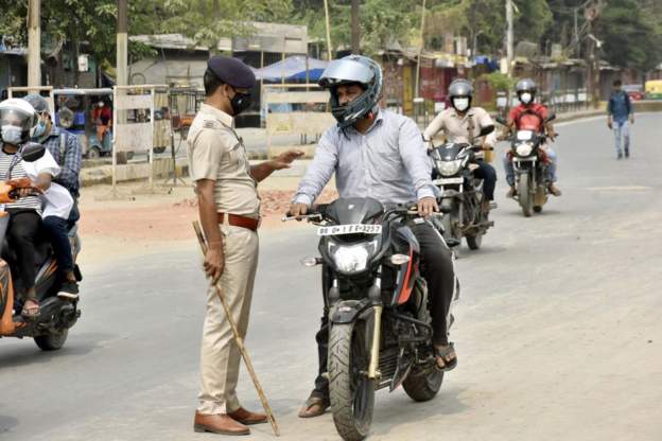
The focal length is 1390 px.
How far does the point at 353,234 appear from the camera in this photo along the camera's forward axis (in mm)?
6180

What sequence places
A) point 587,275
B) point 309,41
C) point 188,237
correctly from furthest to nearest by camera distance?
point 309,41
point 188,237
point 587,275

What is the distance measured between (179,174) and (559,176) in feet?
23.2

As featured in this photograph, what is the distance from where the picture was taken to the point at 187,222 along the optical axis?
1761 cm

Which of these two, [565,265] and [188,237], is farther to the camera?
[188,237]

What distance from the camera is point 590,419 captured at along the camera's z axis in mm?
6508

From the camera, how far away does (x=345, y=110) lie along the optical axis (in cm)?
664

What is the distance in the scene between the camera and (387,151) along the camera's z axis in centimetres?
679

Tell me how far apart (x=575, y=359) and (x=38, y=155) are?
10.8 feet

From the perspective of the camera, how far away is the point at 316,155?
6.88 metres

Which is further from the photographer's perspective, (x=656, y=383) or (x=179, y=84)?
(x=179, y=84)

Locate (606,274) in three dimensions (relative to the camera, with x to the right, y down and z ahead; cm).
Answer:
(237, 46, 1194)

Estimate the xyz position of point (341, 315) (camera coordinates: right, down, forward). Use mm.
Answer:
(44, 414, 6043)

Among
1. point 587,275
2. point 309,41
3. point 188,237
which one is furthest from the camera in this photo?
point 309,41

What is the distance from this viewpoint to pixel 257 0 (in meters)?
41.6

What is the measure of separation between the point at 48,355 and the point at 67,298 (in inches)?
16.1

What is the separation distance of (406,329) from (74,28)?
25888mm

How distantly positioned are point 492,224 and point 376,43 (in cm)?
3882

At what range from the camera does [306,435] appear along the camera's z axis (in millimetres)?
6375

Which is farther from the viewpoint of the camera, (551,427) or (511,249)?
(511,249)

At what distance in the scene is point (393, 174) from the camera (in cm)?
684

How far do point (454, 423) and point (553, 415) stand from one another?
487mm

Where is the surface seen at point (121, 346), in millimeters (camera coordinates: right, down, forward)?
(-1395, 837, 9234)
